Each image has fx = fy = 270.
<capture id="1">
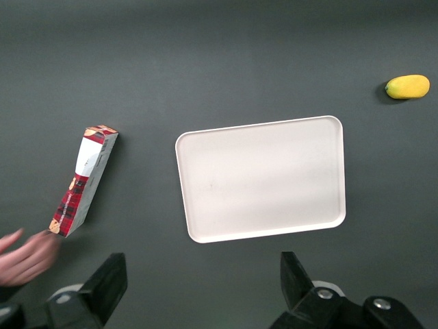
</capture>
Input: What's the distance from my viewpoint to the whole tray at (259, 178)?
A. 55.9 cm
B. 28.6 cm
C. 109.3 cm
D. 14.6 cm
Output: A
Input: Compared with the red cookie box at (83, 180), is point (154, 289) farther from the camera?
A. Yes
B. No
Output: A
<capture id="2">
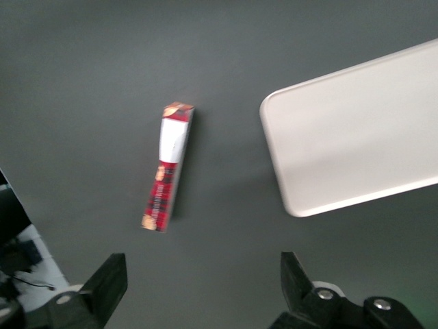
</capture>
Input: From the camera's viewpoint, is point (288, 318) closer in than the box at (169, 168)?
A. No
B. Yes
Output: B
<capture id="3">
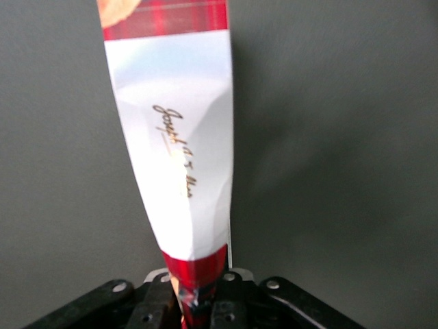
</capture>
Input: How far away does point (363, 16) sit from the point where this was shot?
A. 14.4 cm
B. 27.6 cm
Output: A
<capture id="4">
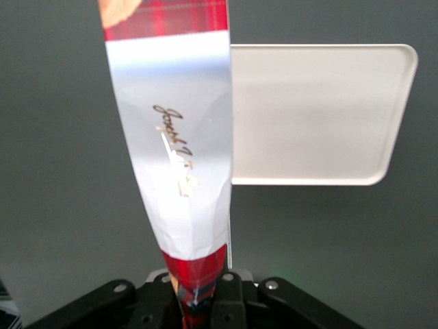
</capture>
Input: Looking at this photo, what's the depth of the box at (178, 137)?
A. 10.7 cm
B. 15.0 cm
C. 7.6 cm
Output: C
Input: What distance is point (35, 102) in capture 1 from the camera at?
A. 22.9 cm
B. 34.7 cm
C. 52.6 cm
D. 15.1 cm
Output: C
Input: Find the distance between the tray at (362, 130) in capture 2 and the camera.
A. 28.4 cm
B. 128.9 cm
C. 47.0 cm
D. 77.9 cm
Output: C
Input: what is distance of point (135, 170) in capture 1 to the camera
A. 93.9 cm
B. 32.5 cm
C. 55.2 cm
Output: C
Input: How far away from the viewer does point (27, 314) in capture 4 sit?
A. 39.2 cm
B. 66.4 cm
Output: B
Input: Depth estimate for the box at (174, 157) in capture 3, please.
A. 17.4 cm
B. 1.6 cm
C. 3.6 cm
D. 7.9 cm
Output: D
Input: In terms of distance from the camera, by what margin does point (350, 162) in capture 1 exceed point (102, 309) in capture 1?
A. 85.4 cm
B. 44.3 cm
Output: B
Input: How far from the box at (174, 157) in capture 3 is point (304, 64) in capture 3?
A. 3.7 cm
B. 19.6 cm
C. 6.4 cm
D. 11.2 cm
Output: D
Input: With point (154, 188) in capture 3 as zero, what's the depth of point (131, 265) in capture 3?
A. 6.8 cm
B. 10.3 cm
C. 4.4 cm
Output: B
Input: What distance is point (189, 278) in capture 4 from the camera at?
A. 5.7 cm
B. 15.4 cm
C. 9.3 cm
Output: C
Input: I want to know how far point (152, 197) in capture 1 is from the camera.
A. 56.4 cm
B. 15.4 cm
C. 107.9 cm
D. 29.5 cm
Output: A
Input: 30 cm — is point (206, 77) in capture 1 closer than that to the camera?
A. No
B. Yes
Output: A
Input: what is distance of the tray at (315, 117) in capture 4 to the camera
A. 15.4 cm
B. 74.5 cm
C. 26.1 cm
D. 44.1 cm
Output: D
